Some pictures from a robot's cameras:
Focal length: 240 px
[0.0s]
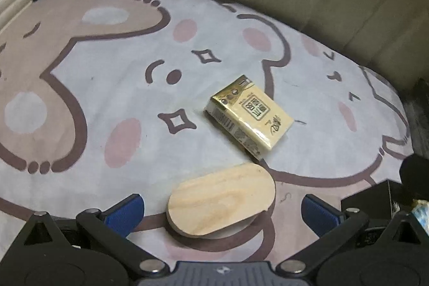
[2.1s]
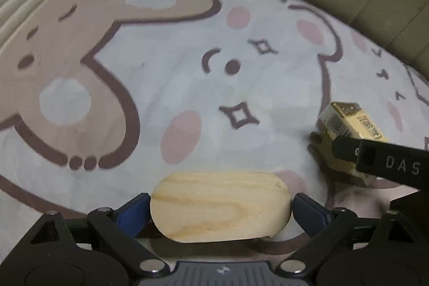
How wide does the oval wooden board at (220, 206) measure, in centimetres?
4
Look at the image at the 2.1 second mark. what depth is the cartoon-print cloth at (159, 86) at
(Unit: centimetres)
21
